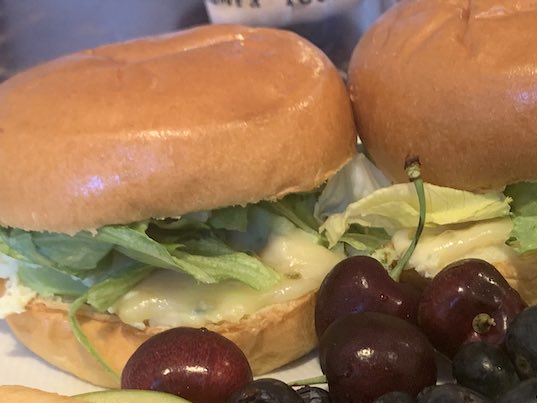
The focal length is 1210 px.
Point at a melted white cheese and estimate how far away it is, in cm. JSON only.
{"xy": [228, 295], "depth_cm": 29.5}
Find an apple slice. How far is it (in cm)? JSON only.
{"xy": [134, 399], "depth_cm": 25.0}
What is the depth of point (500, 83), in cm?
28.4
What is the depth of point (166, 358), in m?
0.262
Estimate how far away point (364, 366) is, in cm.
25.4
